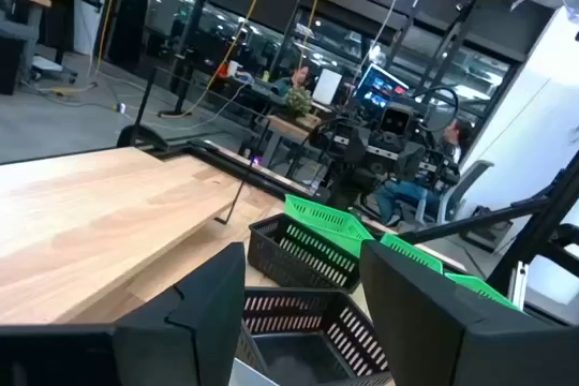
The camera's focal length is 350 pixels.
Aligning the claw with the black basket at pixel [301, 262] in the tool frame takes 28 millimeters to the right and 168 millimeters down.
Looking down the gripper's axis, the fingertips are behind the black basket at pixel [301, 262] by 282 millimeters.
